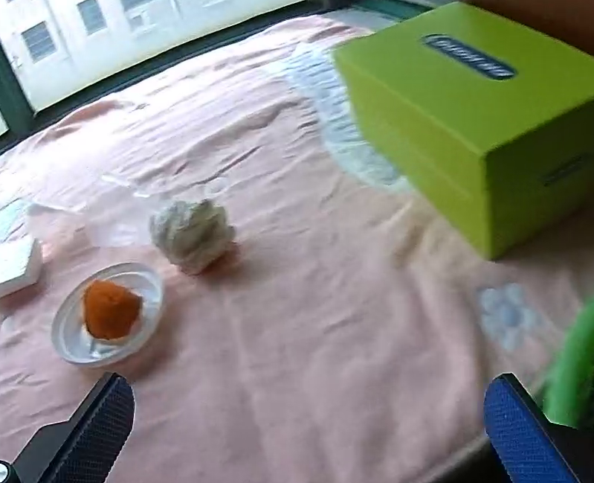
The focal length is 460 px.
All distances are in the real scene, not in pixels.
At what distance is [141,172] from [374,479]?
38.9cm

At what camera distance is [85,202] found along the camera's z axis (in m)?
0.46

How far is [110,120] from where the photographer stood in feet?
2.01

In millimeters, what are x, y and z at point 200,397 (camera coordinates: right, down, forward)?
(-57, 91, 254)

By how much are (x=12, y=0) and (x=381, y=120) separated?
65.8cm

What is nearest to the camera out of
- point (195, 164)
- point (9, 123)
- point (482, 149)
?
point (482, 149)

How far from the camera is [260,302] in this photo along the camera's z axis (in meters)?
0.30

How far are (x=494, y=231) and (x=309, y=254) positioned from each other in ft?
0.42

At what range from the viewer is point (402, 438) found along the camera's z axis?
20.8 centimetres

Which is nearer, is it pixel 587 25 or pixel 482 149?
pixel 482 149

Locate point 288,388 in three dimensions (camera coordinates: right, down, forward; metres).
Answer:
(-0.005, 0.082, 0.246)

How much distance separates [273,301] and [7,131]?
68.4cm

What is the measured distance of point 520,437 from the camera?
0.09 meters

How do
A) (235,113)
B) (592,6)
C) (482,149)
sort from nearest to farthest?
(482,149) → (592,6) → (235,113)

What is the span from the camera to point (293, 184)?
0.39m

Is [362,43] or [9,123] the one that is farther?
[9,123]

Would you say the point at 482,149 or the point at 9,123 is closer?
the point at 482,149

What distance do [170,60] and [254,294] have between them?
587 millimetres

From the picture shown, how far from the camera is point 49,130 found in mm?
641

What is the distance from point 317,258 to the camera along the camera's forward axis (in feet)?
1.04

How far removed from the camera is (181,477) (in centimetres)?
21.8

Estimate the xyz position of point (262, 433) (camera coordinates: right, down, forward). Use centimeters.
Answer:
(-1.9, 10.2, 22.8)

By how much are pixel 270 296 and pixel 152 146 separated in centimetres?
29.7
